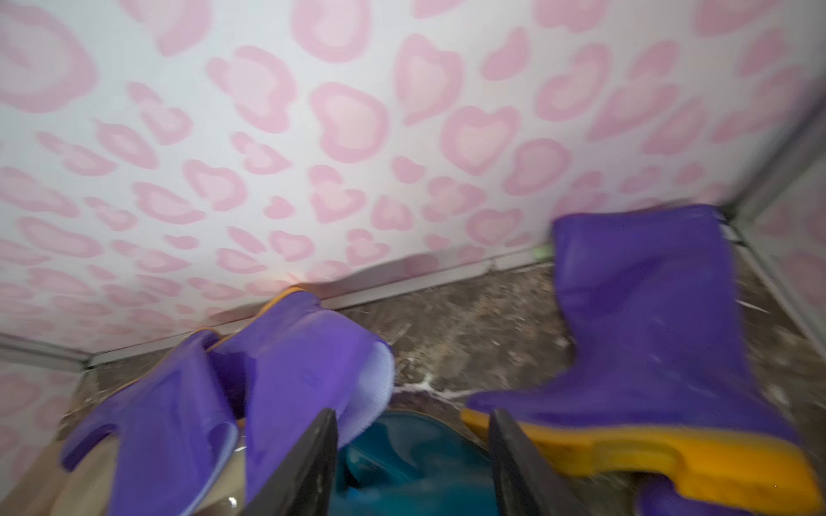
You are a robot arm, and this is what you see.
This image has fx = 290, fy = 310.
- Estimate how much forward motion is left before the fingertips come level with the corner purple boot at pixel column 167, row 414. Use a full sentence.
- In the gripper's forward direction, the gap from the tips to the corner purple boot at pixel column 167, row 414 measures 17.7 centimetres.
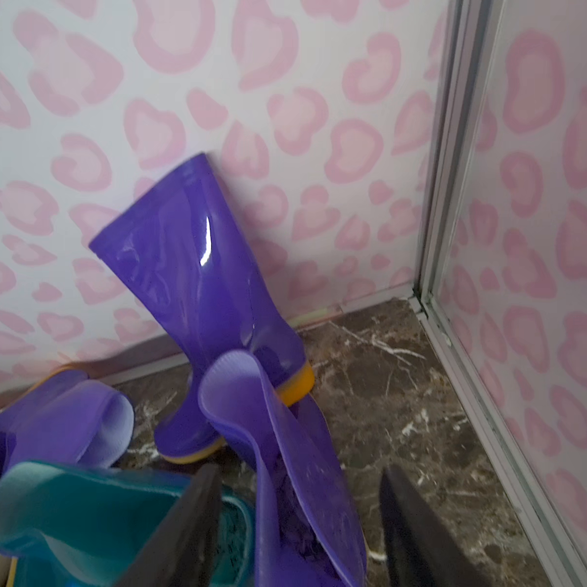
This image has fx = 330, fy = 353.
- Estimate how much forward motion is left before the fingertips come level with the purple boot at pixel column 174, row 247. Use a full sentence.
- In the gripper's forward direction, the gap from the tips to the purple boot at pixel column 174, row 247 measures 27.6 centimetres.
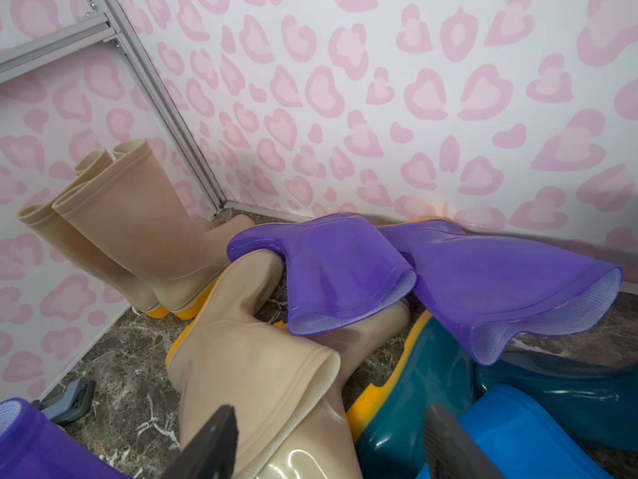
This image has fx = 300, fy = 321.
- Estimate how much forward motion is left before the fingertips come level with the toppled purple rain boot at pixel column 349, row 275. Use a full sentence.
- In the gripper's forward direction, the gap from the tips to the toppled purple rain boot at pixel column 349, row 275 measures 28.5 centimetres.
